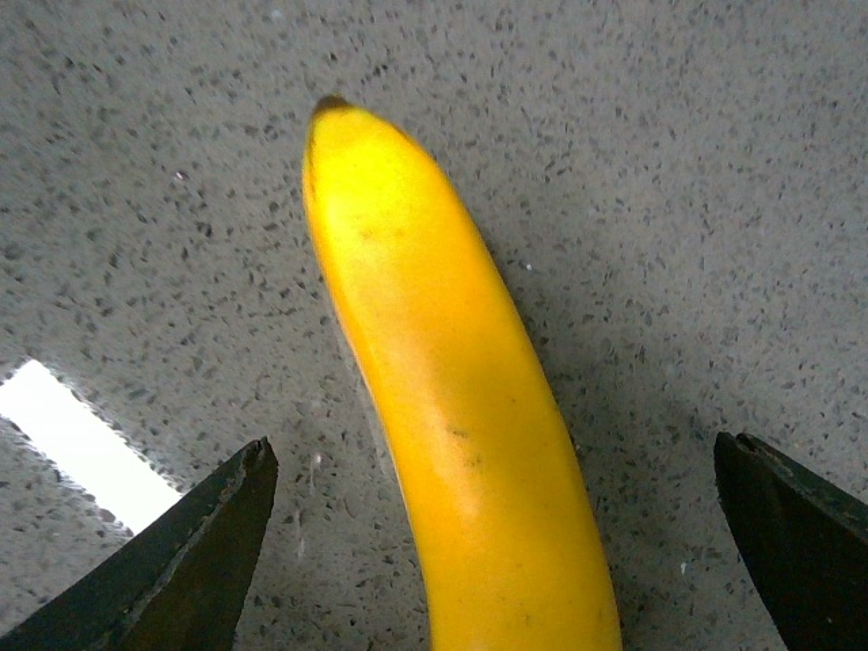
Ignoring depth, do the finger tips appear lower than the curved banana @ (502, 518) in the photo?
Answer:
No.
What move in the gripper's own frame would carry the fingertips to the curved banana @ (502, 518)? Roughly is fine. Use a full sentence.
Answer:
Seen from the gripper's frame, the fingertips reach the curved banana @ (502, 518) by moving 0 centimetres right, 0 centimetres down and 1 centimetre back.
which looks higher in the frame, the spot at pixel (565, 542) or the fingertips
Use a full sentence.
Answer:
In the frame, the fingertips appear higher than the spot at pixel (565, 542).
